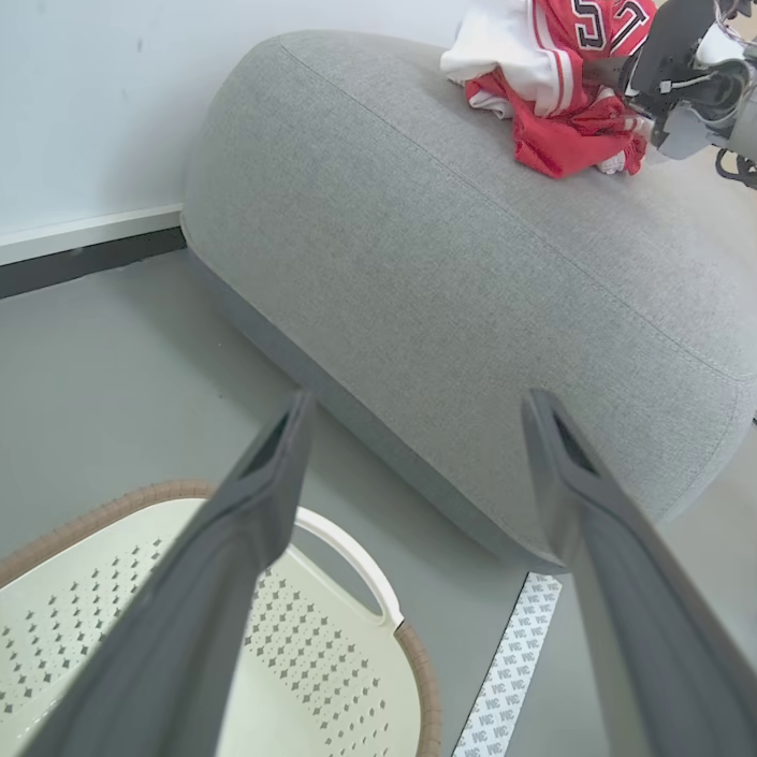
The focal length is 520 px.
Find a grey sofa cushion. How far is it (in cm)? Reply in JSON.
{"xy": [451, 280], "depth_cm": 42.4}
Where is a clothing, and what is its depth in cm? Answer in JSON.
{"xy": [537, 28], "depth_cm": 44.6}
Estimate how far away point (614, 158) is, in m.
0.475
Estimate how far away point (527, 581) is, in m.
0.580
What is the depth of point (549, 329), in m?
0.406
